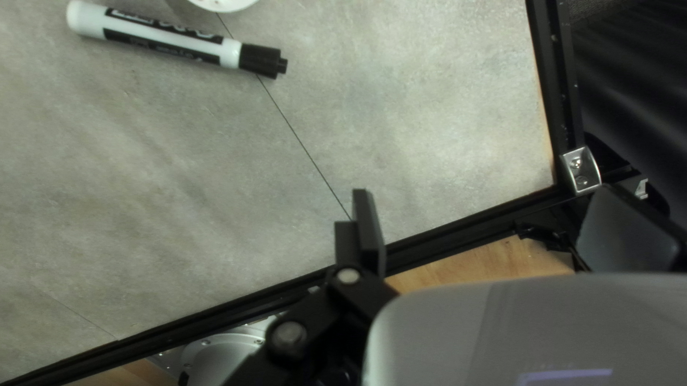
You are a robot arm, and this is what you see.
What distance is point x=332, y=234 from the camera at? Answer in a sentence. -> The depth is 33.1 cm.
What distance is the black-and-white marker at x=172, y=40 from the camera at? Answer in a sentence. -> The depth is 21.6 cm.
What distance is point x=638, y=298 from the camera at? Answer in a sentence. -> The depth is 7.7 cm.
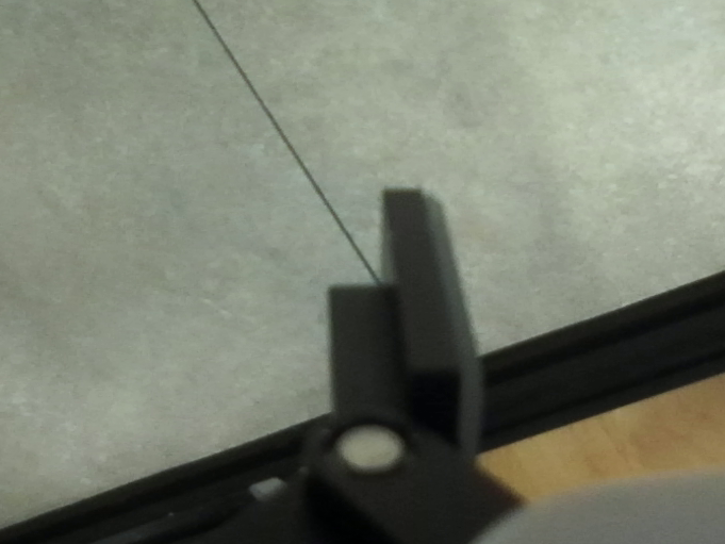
What distance is point x=645, y=338 from the camera at? Answer in a sentence. -> The depth is 31.4 cm.
What distance is point x=421, y=456 from the camera at? Answer in a sentence. -> The depth is 10.6 cm.
What distance is point x=656, y=490 from the camera at? Answer in a sentence. -> The depth is 8.2 cm.
